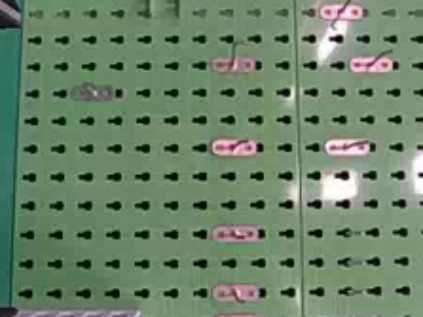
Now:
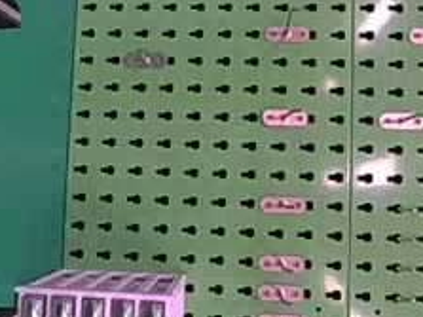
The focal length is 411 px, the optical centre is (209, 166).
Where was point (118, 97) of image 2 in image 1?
[66, 131]
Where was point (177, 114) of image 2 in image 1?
[126, 147]
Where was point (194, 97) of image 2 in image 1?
[143, 129]
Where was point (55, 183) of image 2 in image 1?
[3, 220]
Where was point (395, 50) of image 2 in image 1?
[337, 79]
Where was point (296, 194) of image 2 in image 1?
[248, 223]
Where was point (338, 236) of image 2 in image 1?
[290, 263]
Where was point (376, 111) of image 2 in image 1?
[322, 138]
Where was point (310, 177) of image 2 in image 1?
[260, 205]
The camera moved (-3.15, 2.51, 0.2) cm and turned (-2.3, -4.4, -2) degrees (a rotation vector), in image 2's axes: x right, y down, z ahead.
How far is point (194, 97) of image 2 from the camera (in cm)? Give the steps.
Match in image 1: (143, 129)
Lens distortion: small
Corrected for the turn = (143, 129) rotated by (2.3, 4.4, 2) degrees = (176, 111)
Shift in x = 176 − 194 = -18 px
Pixels from centre = 176 − 209 = -33 px
Depth = (focal length × move right − pixels from centre × move ahead) / shift = (411 × (-3.15) − (-33) × 0.2) / (-18) = (-1294.65 − (-6.6)) / (-18) = -1288.05 / (-18) = 71.6 cm
